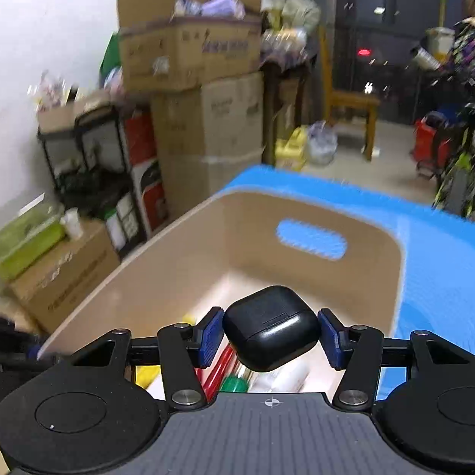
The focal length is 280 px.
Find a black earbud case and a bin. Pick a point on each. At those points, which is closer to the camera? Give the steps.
Black earbud case: pixel (271, 332), depth: about 11.8 cm
Bin: pixel (182, 257), depth: about 27.9 cm
Depths: 11.8 < 27.9
Closer to the camera: black earbud case
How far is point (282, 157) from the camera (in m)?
1.45
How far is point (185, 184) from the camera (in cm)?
101.5
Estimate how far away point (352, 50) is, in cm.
234.7
